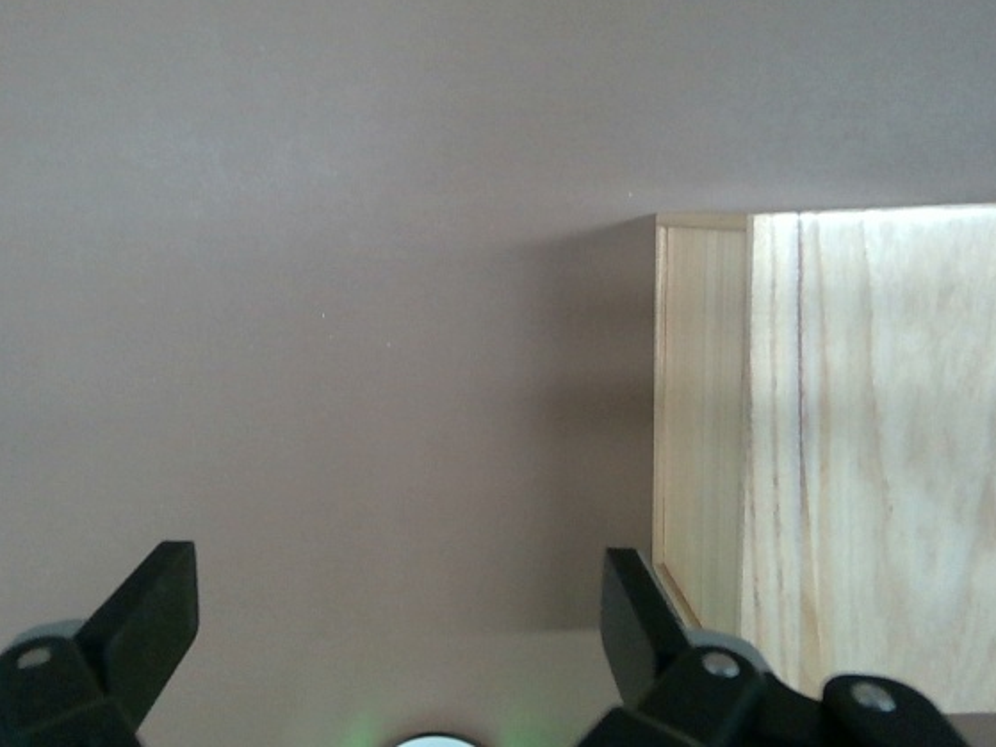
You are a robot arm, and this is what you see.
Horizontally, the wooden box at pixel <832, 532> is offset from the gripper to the right.
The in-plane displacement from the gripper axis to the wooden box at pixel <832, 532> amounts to 263 mm to the right and 96 mm down.
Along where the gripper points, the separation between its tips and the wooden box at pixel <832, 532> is 275 mm.
